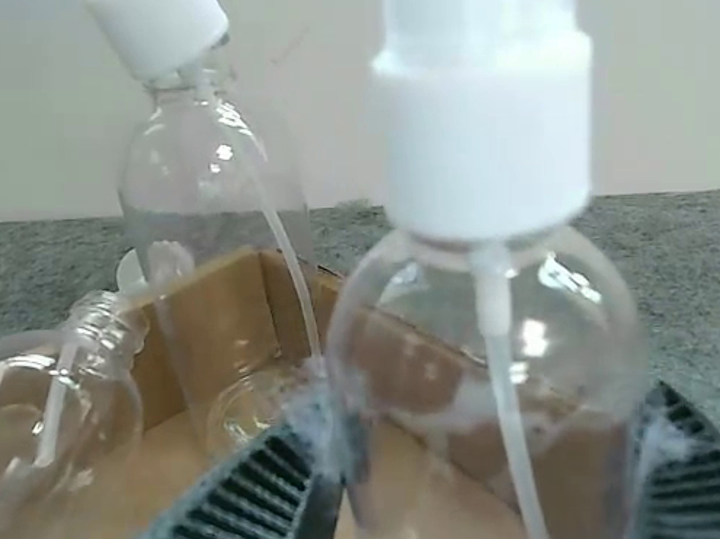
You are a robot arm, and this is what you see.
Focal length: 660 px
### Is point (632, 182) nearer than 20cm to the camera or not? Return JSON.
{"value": false}

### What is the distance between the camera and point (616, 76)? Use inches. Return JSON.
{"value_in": 10.8}

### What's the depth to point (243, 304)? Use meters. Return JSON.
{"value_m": 0.183}

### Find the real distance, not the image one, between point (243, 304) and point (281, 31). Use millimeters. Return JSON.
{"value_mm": 144}

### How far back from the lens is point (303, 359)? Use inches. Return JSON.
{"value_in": 7.7}

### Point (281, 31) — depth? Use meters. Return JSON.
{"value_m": 0.277}

